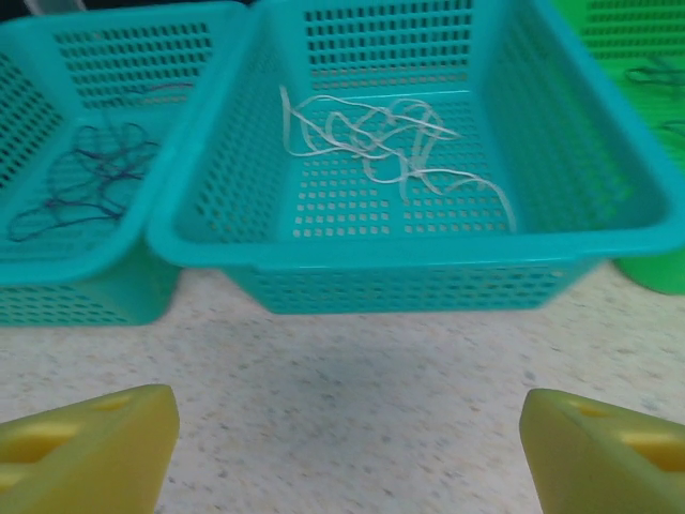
Question: How far is the teal basket @ [482, 75] laterally from where the fingertips are? (in centimeters) Digits only. Use signs: + is right.
Answer: 13.7

Question: What depth does the camera see the teal basket @ [482, 75] at? (in centimeters) Digits only.
Answer: 43.2

